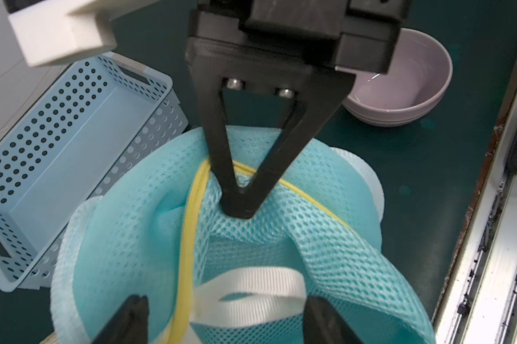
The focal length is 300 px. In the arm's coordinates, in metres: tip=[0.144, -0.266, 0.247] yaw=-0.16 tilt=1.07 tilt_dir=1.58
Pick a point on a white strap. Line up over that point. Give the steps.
White strap: at (282, 294)
Spot straight below the gripper: (299, 339)
Gap right in the image ≈ 0.014 m (measured parallel to the ground, though from here the point appears left of the landing spot)
Gap up in the image ≈ 0.010 m
Image right, in the arm's axes = (cos(yaw), sin(yaw)) = (cos(-0.16), sin(-0.16)) = (0.987, -0.159)
Image up, in the arm's axes = (-sin(yaw), cos(yaw)) = (0.159, 0.987)
Move = gap right * image right + gap up * image up = 0.014 * (0.987, -0.159) + 0.010 * (0.159, 0.987) = (0.015, 0.008) m
Target = tip + move = (0.144, -0.266) + (0.015, 0.008) = (0.159, -0.258) m
Distance to move = sqrt(0.015^2 + 0.008^2) = 0.017 m
Lined up before moving (within 0.02 m)? 0.017 < 0.02, so yes
